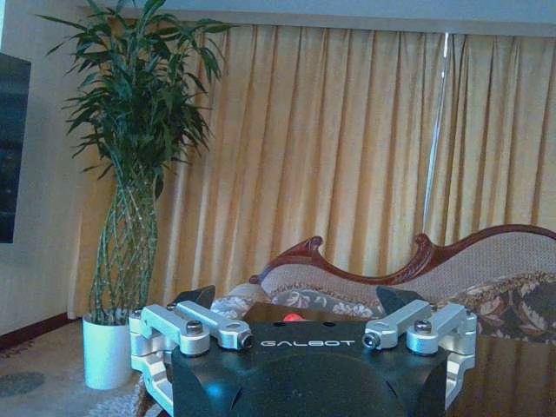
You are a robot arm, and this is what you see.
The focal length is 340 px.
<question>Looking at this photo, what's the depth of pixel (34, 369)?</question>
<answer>185.6 centimetres</answer>
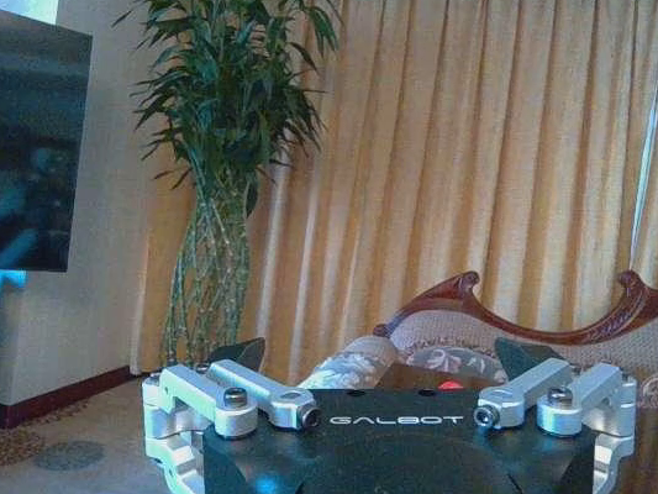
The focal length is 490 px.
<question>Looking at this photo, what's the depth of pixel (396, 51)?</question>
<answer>242.2 centimetres</answer>
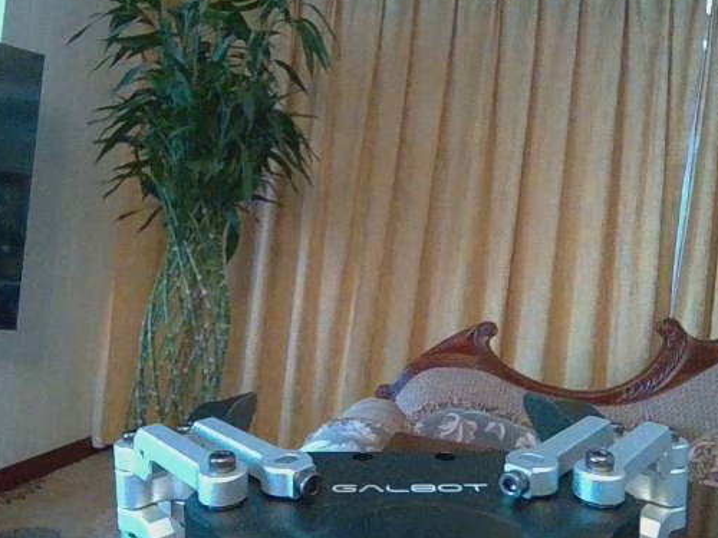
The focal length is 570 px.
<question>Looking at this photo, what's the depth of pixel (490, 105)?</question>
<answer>239.3 centimetres</answer>
